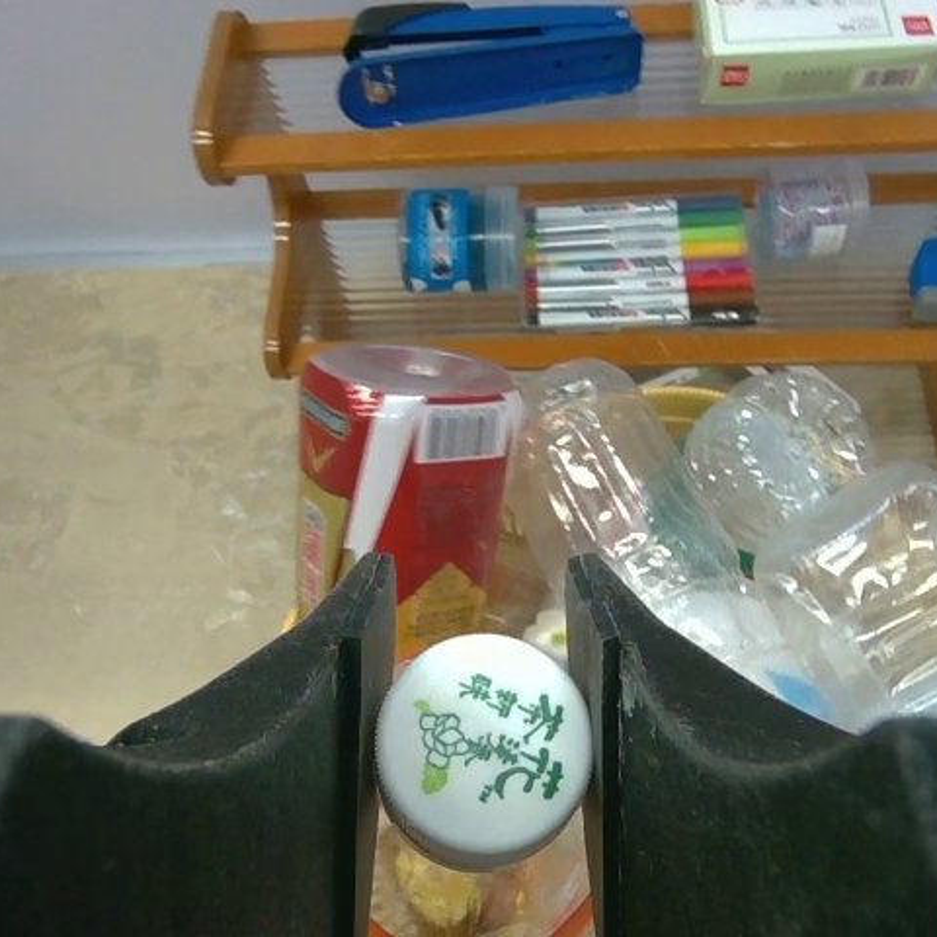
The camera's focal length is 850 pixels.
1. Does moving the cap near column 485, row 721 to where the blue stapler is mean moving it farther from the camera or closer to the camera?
farther
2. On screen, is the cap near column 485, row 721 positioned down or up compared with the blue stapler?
down
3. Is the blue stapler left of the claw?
no
